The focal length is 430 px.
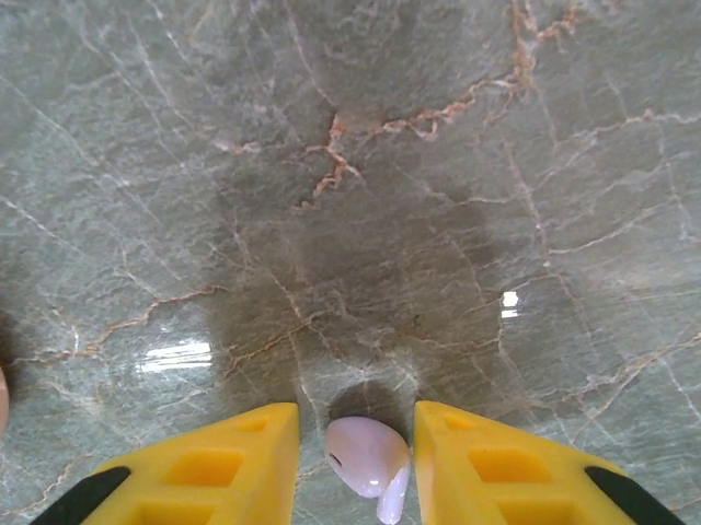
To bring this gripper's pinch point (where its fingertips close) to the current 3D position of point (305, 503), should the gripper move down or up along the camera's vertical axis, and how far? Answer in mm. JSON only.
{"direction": "down", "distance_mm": 25}

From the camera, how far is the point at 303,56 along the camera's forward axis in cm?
6.3

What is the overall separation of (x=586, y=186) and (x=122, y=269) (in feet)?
0.27

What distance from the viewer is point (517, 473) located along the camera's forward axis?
7.1 centimetres

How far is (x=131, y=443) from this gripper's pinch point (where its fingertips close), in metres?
0.05

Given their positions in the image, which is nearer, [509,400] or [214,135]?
[214,135]

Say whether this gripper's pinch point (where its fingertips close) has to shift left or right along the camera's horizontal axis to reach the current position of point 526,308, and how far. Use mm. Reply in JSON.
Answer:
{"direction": "right", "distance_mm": 32}

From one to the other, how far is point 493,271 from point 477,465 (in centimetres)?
3.3

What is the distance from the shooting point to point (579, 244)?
0.08 meters

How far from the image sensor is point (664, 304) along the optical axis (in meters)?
0.08

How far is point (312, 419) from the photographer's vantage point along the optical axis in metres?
0.09

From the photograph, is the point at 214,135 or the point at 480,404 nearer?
the point at 214,135

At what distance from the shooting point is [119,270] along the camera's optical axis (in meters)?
0.08

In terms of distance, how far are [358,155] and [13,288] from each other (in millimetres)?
68

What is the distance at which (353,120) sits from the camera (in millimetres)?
67

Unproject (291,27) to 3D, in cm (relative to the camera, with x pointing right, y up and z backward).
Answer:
(-0.9, 3.3, -6.1)

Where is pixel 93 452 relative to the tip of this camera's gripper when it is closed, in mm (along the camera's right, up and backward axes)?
(-59, -9, -3)

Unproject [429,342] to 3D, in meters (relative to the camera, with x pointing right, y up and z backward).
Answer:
(0.015, -0.017, -0.084)

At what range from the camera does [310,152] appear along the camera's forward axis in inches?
2.71

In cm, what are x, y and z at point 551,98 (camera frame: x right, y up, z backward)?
(3.0, 2.5, -6.6)

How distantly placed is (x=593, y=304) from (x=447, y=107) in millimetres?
47

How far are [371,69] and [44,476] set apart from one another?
0.376ft

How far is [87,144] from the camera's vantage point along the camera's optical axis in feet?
0.22

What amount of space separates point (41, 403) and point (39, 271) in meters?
0.03
